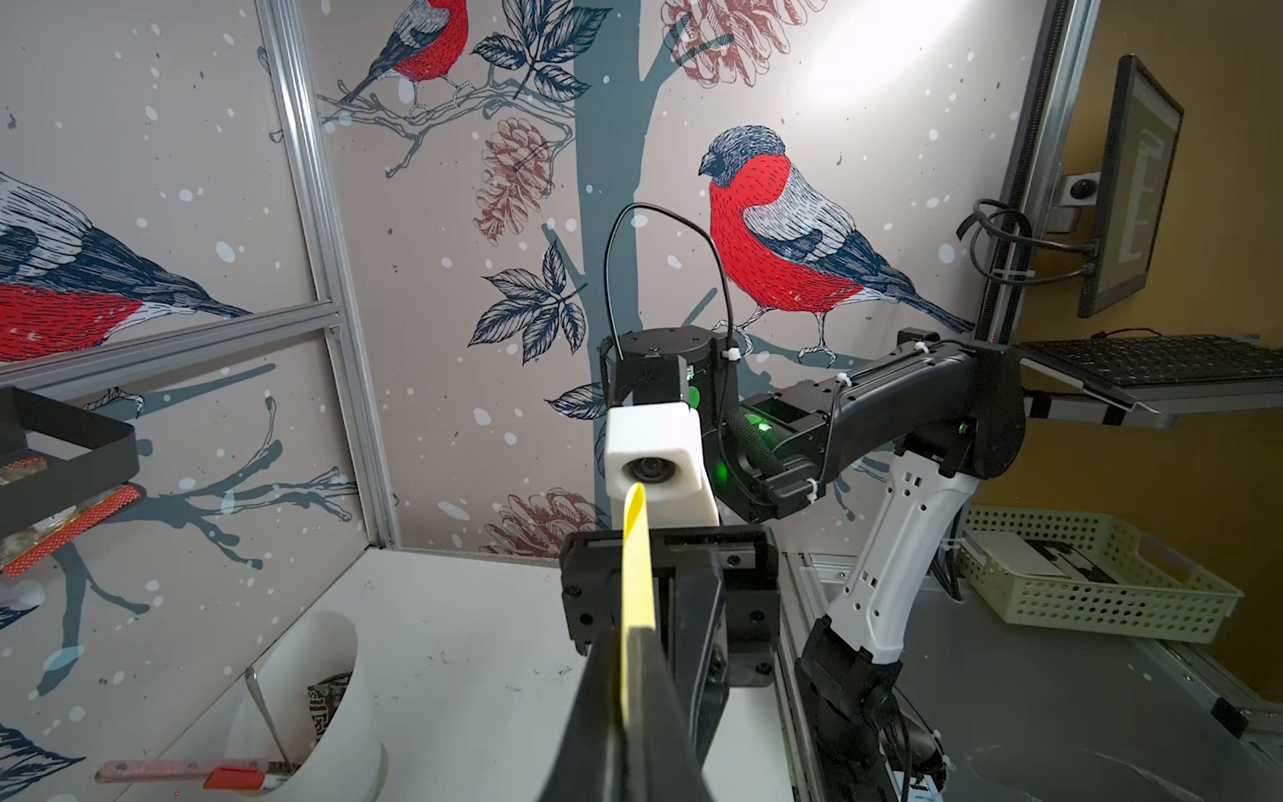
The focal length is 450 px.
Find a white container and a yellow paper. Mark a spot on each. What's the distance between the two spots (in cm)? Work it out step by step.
White container: at (314, 653), depth ~ 46.8 cm
Yellow paper: at (639, 580), depth ~ 10.0 cm
Offset in the image plane ~ 39.8 cm
Depth offset = 46.8 - 10.0 = 36.8 cm
Straight-line distance = sqrt(offset in the image plane**2 + depth offset**2) = sqrt(39.8**2 + 36.8**2) = 54.2 cm
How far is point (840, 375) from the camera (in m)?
0.362
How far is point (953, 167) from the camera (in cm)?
61.3
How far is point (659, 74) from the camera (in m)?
0.615
